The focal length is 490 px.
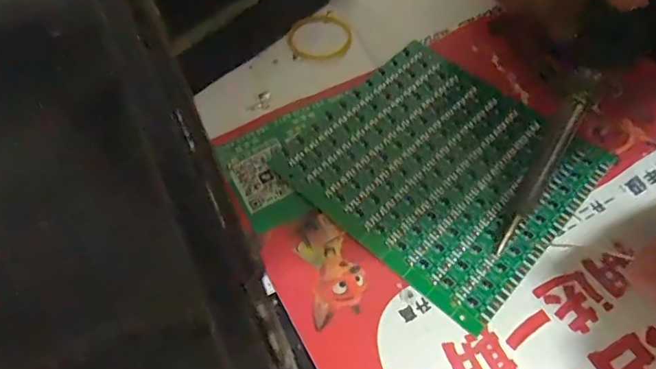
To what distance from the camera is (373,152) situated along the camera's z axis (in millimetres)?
198

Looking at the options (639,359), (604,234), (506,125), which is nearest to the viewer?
(639,359)

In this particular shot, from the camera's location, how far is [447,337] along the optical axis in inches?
6.26

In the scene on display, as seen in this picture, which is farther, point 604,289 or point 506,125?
point 506,125

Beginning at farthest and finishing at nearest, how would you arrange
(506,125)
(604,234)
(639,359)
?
(506,125)
(604,234)
(639,359)

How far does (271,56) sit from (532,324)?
162mm

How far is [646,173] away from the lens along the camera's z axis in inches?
7.59

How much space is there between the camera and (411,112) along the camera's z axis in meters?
0.208

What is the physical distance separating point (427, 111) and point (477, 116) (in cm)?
2.0

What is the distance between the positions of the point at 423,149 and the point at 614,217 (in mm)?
75

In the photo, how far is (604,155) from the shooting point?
0.194 m

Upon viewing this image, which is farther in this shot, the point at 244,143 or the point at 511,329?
the point at 244,143

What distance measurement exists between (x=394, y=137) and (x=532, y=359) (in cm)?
9.5

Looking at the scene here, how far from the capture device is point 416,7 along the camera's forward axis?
25.3cm

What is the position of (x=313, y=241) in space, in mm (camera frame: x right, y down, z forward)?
(-5, 21, 182)

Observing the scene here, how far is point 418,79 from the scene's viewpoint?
21.8 cm

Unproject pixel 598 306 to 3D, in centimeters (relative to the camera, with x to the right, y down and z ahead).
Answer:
(9.0, 4.1, 16.4)

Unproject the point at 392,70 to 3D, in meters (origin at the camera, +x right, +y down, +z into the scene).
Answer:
(0.029, -0.051, 0.220)

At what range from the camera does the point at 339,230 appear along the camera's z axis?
0.183 metres

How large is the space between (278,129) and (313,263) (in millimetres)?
61

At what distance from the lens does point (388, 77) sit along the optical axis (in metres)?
0.217

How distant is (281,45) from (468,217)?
0.125m

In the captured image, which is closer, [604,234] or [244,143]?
[604,234]
